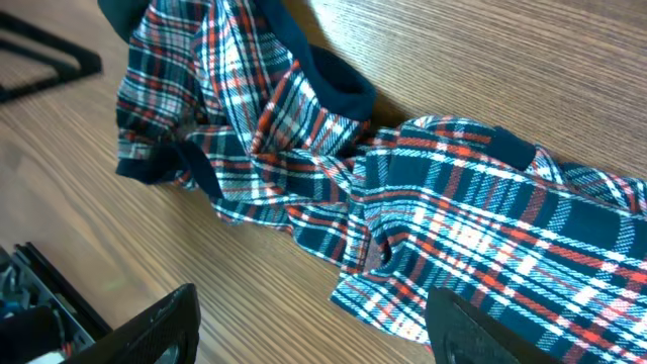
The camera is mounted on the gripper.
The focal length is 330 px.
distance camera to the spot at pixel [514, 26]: 0.22 meters
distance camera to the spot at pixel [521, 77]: 0.22 meters
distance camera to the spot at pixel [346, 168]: 0.23 meters
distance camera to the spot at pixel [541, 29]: 0.21 meters
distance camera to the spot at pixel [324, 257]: 0.27 meters
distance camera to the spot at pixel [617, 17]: 0.19 meters
